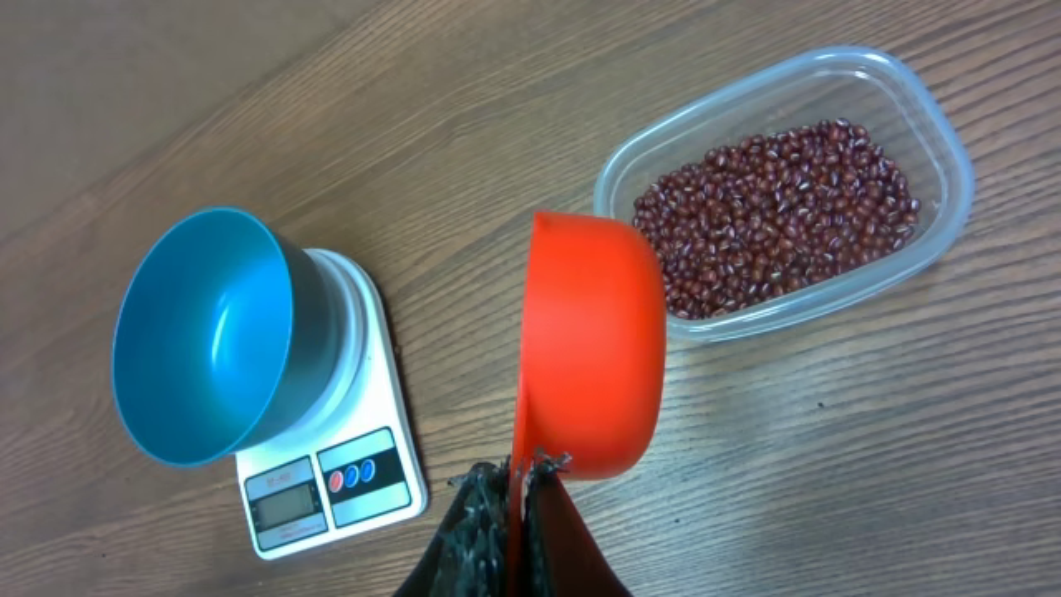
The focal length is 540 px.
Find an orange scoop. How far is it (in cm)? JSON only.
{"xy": [594, 309], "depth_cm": 9.8}
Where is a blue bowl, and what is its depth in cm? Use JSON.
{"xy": [226, 330], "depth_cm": 41.3}
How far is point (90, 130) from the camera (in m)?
0.536
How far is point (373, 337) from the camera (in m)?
0.385
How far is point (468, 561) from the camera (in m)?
0.062
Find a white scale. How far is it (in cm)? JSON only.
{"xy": [334, 486], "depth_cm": 37.9}
